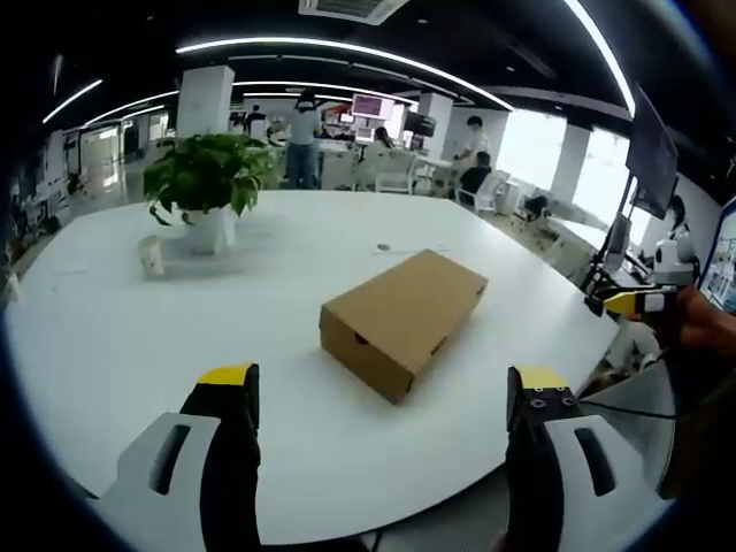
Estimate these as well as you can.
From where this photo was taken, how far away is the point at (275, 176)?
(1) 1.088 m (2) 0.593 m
2

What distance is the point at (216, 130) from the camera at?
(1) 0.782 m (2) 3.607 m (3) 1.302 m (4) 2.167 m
2

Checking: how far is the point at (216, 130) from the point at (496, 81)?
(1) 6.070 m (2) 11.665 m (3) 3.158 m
1

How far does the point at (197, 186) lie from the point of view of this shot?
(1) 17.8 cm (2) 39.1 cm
2

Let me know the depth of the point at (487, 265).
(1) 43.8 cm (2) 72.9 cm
2

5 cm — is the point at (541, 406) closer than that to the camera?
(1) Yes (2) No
2

